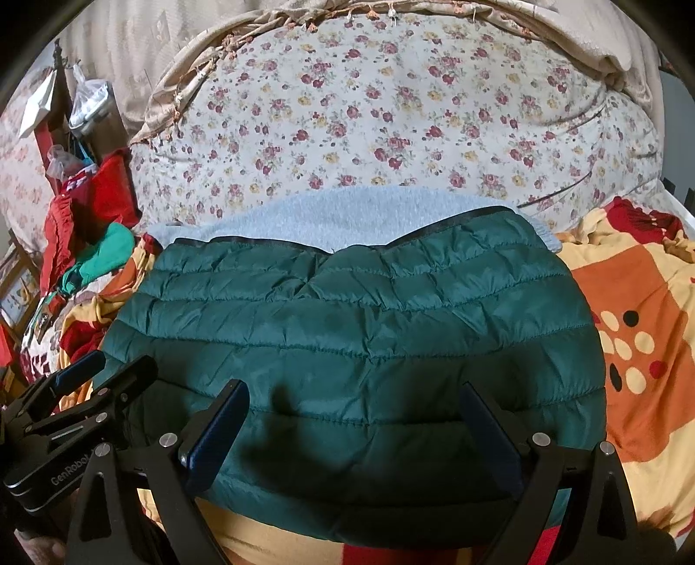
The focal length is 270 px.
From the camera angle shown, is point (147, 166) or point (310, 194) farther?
point (147, 166)

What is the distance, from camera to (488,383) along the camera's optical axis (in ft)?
0.432

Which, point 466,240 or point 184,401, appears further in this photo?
point 466,240

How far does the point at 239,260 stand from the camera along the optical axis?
248 millimetres

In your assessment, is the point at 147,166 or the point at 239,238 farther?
the point at 147,166

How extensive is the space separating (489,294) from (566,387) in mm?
89

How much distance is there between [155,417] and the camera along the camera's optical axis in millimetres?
143

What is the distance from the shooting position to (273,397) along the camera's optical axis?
139 millimetres

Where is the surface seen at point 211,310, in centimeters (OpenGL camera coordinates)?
(-11.3, -0.2, -19.8)

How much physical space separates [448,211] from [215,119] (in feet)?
1.922

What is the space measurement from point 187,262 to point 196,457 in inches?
10.55

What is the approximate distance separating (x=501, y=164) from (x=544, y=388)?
0.442 m

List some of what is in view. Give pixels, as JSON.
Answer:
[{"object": "orange patterned blanket", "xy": [643, 313]}]

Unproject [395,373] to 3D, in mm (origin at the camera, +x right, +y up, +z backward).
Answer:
(26, -37, -147)

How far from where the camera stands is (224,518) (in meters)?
0.134

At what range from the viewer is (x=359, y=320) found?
17.5 centimetres

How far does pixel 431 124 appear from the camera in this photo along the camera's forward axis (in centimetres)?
40.4

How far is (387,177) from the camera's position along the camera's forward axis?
17.28 inches
